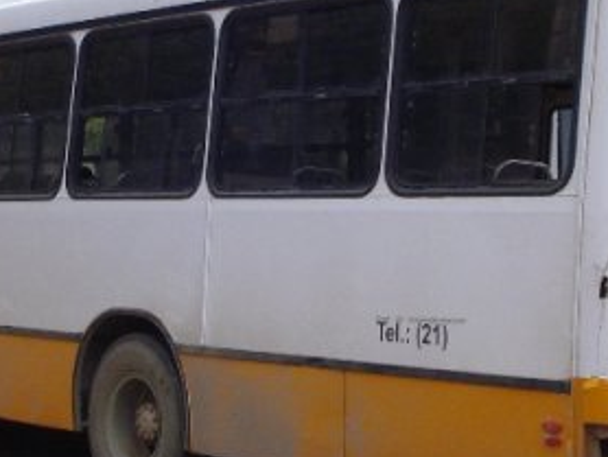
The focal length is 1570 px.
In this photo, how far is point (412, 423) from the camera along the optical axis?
7.44 metres

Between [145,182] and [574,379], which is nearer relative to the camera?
[574,379]

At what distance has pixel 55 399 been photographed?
9.77 m

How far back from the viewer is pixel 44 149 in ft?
33.1

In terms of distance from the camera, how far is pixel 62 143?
392 inches

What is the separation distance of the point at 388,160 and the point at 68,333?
9.44 feet

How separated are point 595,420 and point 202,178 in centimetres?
303

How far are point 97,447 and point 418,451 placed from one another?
272 centimetres

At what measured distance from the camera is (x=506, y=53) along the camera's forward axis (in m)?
7.14

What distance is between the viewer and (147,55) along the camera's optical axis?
9.33m

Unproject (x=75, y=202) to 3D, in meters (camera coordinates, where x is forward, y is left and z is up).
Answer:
(9.75, 1.41, 0.16)

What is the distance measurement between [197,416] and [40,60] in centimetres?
281

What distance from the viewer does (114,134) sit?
9.52m

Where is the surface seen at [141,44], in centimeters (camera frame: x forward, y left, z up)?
(938, 98, 110)

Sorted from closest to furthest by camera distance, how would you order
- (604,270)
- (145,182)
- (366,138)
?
(604,270) → (366,138) → (145,182)

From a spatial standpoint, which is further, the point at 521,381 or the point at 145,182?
the point at 145,182

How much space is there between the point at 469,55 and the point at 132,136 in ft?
9.02

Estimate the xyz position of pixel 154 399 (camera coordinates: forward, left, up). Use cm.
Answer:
(915, 86, -98)

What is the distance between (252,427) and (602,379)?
237 cm

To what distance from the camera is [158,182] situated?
30.0ft

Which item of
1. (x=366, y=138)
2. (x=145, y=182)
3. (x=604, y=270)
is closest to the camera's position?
(x=604, y=270)

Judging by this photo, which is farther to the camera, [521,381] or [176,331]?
[176,331]

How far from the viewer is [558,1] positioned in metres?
6.95
